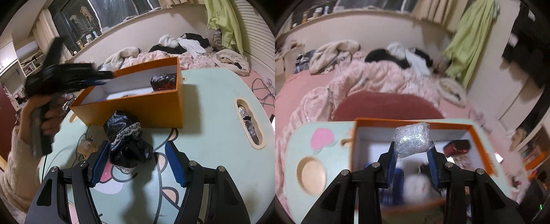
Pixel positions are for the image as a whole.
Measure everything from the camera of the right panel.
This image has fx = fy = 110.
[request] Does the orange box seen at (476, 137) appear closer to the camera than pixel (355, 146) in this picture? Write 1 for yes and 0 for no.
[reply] 0
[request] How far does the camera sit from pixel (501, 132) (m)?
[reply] ~0.609 metres
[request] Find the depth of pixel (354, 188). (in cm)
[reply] ~6.1 centimetres
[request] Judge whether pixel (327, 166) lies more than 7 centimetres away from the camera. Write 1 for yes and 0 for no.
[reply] 1
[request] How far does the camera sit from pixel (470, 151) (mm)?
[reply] ~208 millimetres
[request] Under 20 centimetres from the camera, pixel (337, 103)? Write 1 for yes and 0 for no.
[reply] 0
